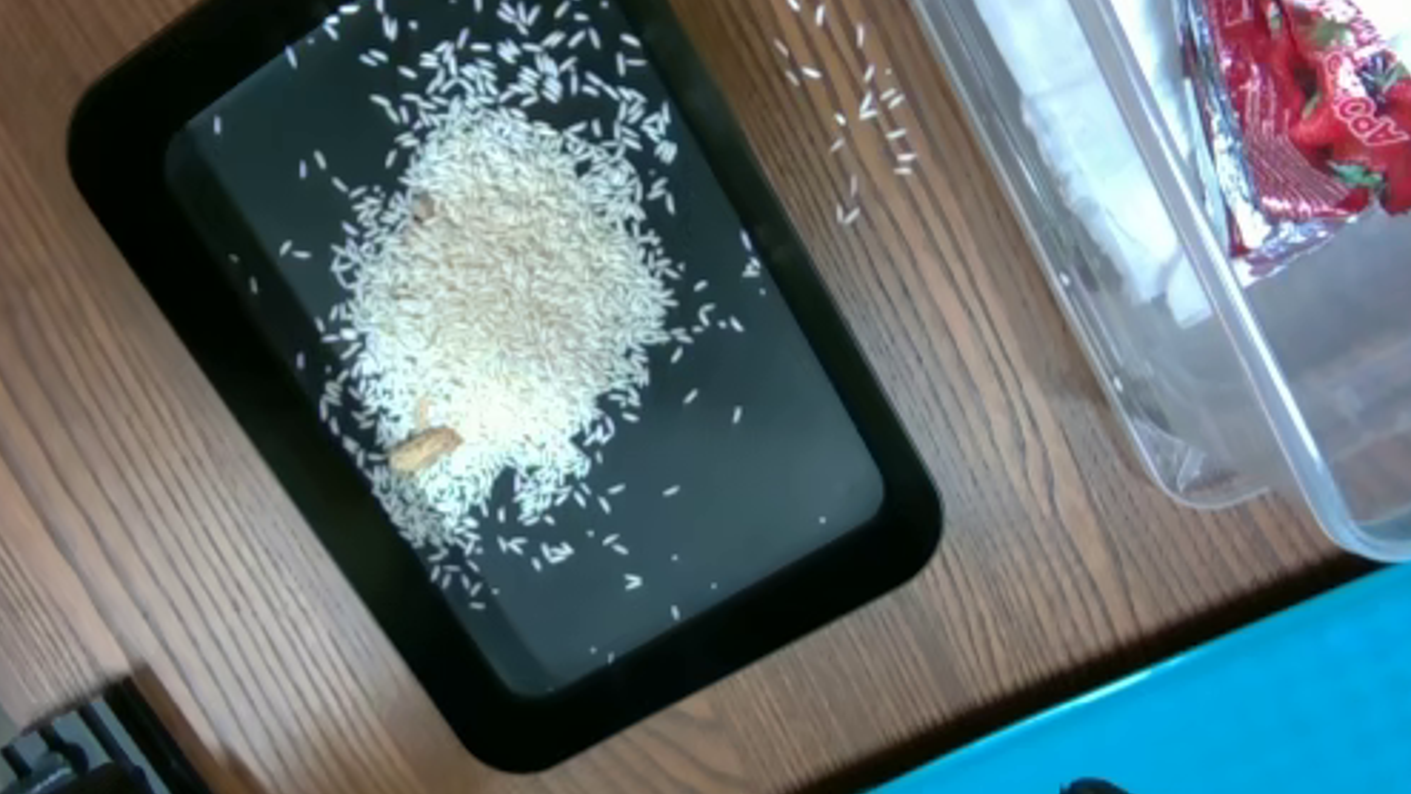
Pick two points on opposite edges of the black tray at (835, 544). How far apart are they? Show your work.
Real size ≈ 20.9 cm
Opposite edges: (260, 452), (762, 173)
Size in pixels = sqrt((762 - 260)^2 + (452 - 173)^2) = 574 px
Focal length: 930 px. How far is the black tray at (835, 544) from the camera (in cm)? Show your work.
Distance = focal length * real size / size in pixels = 930 * 20.9 / 574 = 33.9 cm
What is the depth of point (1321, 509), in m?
0.233
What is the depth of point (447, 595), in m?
0.361
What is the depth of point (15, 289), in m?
0.343
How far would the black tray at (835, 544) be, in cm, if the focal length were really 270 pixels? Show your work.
Distance = focal length * real size / size in pixels = 270 * 20.9 / 574 = 9.8 cm
